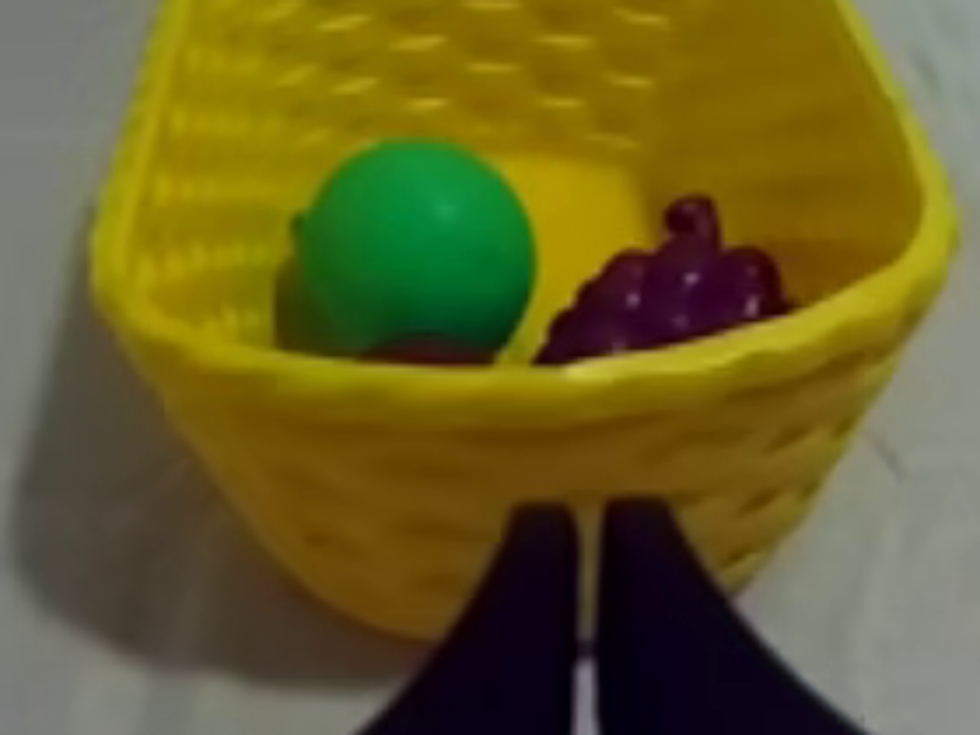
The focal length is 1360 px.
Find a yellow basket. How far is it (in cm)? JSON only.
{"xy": [586, 22], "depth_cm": 45.2}
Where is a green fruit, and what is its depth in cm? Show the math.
Location: (414, 232)
Edges: (298, 244), (533, 250)
Apparent span = sqrt((533 - 298)**2 + (250 - 244)**2) = 235 px
Physical span ~ 6.5 cm
Depth = focal length * physical span / apparent span = 1360 * 6.5 / 235 = 37.6 cm
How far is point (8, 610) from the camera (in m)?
0.328
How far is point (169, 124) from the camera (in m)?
0.342
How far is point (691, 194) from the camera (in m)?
0.436
